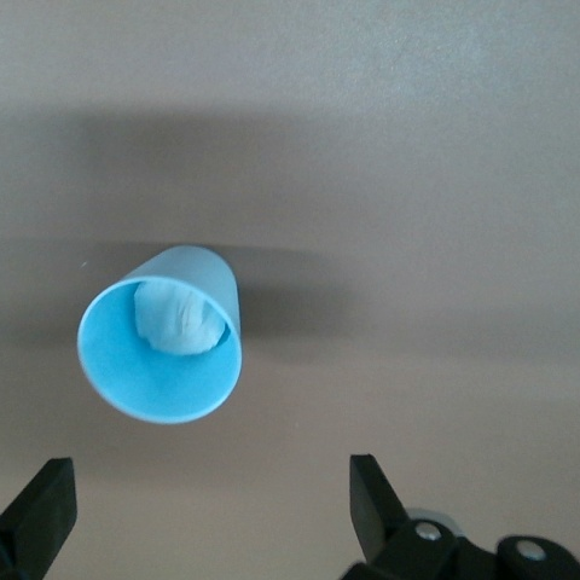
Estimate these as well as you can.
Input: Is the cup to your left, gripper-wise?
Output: yes
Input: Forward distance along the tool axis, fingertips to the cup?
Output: 9.2 centimetres
